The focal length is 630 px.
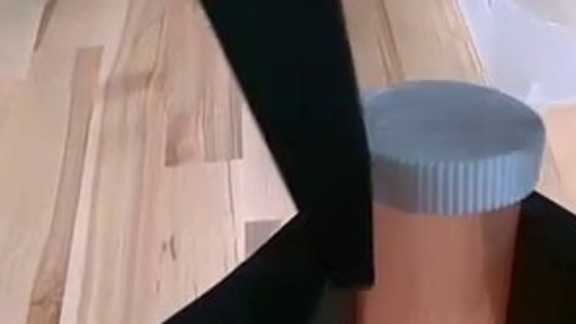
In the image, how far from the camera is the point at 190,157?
14.11 inches

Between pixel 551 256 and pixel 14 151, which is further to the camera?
pixel 14 151

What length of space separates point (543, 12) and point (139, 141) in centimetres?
26.8

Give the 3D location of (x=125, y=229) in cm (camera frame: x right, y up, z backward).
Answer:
(-8.0, -3.3, -33.9)

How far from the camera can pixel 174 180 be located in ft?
1.15

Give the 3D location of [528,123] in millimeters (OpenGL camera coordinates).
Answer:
(34, 5, -86)

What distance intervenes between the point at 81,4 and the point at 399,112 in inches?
15.05

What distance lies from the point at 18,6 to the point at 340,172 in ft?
1.38

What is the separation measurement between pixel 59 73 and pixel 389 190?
0.35 m

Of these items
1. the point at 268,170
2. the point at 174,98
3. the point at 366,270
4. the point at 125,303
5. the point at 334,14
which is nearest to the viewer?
the point at 334,14

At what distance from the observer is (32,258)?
1.098 feet

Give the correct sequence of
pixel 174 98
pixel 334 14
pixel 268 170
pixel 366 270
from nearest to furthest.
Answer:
pixel 334 14 < pixel 366 270 < pixel 268 170 < pixel 174 98

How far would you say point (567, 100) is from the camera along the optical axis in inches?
13.84

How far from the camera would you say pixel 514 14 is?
12.06 inches

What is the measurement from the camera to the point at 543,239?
0.256 ft

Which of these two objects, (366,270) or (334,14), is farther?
(366,270)

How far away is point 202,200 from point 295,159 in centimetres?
28.2

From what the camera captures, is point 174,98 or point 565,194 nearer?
point 565,194

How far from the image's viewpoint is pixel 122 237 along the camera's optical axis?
337 millimetres

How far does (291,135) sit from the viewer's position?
6.4 cm

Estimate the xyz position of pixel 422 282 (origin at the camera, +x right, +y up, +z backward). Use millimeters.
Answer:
(18, -16, -85)

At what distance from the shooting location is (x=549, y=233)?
7.9 cm

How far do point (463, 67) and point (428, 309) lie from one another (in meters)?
0.31
